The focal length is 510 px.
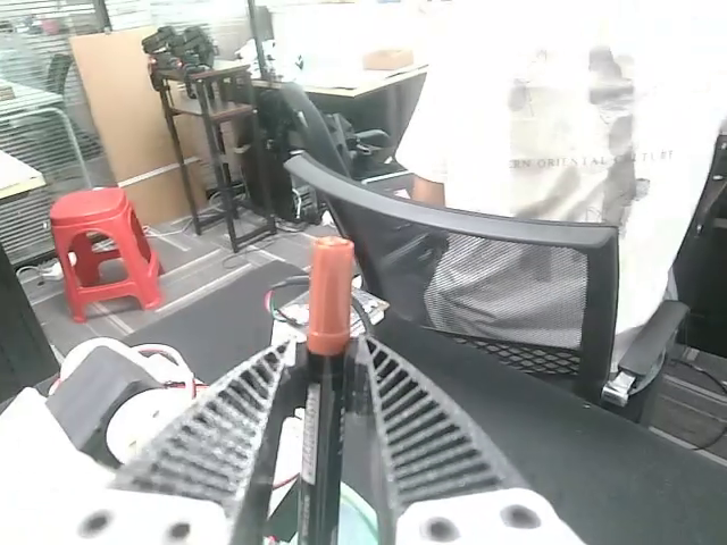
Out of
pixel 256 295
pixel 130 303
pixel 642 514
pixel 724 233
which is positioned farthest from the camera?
pixel 130 303

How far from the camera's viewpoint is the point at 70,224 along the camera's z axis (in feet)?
6.22

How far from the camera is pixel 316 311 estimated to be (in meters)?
0.12

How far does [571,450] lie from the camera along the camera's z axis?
504 mm

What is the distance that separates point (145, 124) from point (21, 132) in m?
0.53

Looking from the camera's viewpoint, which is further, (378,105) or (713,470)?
(378,105)

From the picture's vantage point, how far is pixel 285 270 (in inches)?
33.41

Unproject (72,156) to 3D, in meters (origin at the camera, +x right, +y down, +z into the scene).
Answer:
(-1.359, -0.528, 2.477)

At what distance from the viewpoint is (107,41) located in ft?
7.40

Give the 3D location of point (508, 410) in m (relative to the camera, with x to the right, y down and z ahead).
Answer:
(0.162, 0.154, 0.555)

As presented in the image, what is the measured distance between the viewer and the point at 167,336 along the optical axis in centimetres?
72.8

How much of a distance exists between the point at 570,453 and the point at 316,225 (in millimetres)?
2125

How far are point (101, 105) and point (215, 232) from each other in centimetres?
75.1

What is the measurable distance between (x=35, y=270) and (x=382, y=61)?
5.917ft

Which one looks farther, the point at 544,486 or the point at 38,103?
the point at 38,103

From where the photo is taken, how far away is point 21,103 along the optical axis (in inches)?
90.14

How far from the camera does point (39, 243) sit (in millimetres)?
2494

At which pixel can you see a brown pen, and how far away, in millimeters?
[331, 298], 122 millimeters
